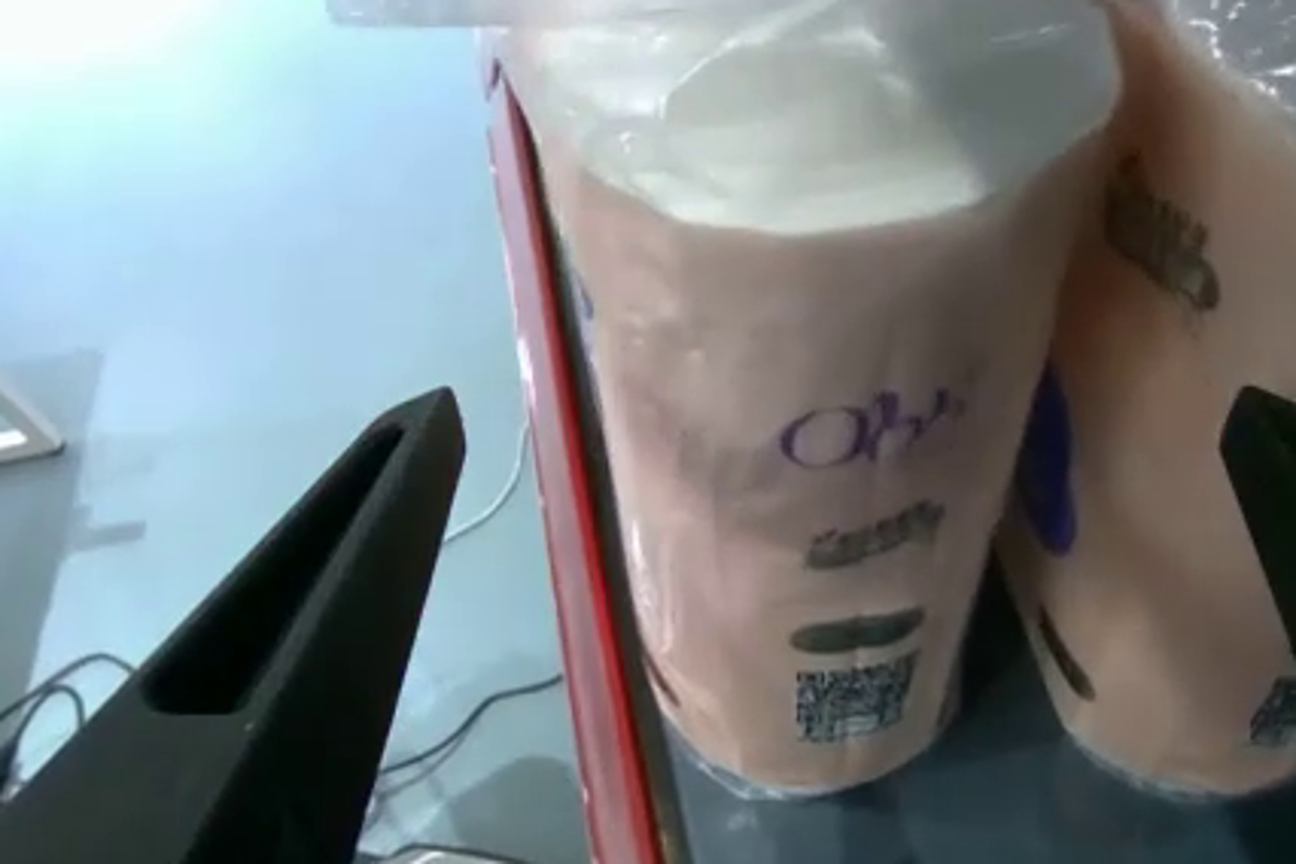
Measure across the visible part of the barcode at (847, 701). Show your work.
Actual size ≈ 2.5 cm
Edge pixels: (798, 711), (909, 690)
Size in pixels = √((909 - 798)² + (711 - 690)²) = 113 px
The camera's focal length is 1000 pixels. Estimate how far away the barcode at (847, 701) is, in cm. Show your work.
Depth = focal length × actual size / size in pixels = 1000 × 2.5 / 113 = 22.1 cm
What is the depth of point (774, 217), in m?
0.117
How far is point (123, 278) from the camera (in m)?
1.792
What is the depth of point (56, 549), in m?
1.478
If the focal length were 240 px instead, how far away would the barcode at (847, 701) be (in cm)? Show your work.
Depth = focal length × actual size / size in pixels = 240 × 2.5 / 113 = 5.3 cm
